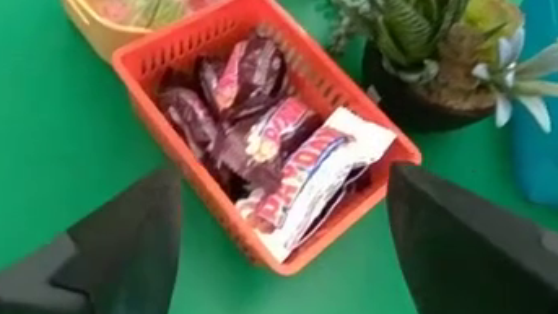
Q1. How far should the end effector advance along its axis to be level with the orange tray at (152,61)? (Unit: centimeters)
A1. 21.2 cm.

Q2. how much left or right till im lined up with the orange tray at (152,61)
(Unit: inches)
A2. Left 2.3 in.

